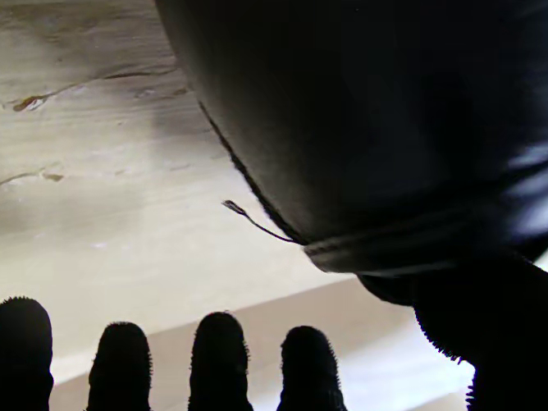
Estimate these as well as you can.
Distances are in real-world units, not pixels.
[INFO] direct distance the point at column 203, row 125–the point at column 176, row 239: 99 mm.
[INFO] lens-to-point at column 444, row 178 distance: 75 mm.
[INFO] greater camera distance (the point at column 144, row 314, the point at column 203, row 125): The point at column 144, row 314.
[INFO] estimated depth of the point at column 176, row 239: 253 mm.
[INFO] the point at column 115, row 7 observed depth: 115 mm.
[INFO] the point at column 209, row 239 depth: 273 mm.
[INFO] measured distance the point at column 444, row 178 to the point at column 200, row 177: 143 mm.
